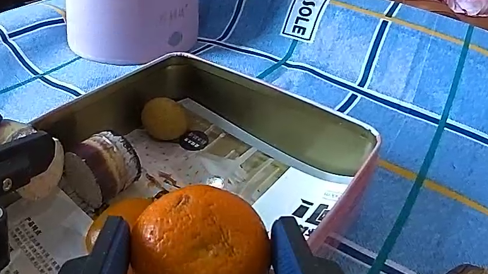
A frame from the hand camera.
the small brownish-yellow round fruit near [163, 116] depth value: 24.1 cm
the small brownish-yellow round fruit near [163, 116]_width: 2.8 cm
